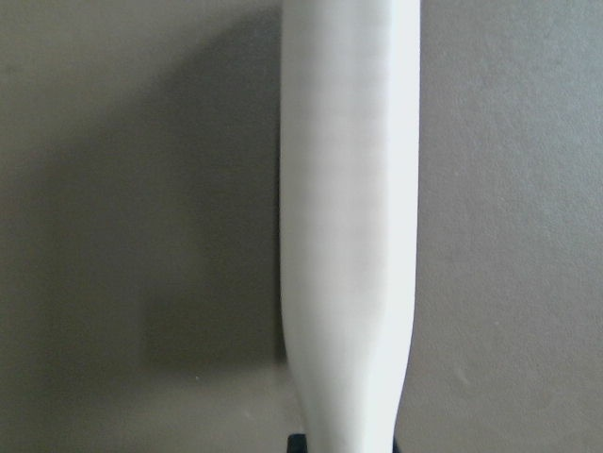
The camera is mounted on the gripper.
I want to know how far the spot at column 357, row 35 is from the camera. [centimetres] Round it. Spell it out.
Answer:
eleven centimetres
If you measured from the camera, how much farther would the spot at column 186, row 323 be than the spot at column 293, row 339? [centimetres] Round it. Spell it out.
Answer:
seven centimetres
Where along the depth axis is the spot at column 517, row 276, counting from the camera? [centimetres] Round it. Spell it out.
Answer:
eighteen centimetres
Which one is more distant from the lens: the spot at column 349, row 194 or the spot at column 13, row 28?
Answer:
the spot at column 13, row 28
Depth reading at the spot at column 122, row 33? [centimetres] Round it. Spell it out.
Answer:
eighteen centimetres
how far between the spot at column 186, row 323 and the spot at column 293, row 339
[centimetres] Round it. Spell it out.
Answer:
nine centimetres
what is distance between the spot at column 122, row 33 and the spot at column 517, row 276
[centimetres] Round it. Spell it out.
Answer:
nineteen centimetres
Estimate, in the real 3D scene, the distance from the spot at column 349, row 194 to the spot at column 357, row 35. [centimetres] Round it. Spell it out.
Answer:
four centimetres
